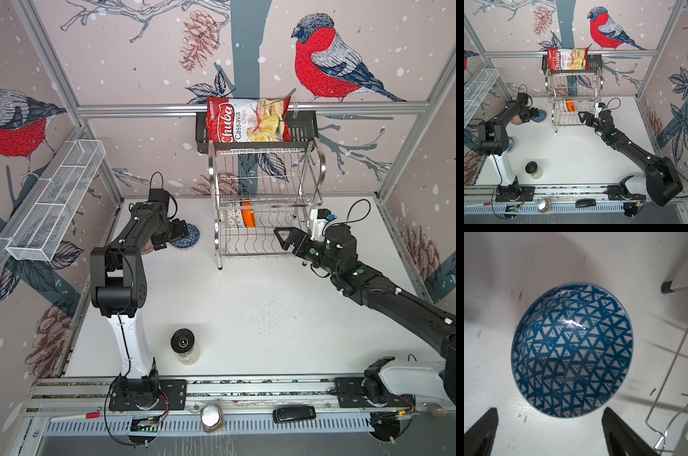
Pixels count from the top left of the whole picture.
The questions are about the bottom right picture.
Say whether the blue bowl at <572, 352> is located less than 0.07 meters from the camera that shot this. no
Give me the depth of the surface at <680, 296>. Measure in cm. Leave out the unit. 23.4
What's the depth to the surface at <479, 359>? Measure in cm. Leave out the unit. 12.8
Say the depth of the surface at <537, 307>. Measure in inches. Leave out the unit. 3.8
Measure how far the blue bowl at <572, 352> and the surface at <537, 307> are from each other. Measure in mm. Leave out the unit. 80
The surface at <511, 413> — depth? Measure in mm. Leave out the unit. 158
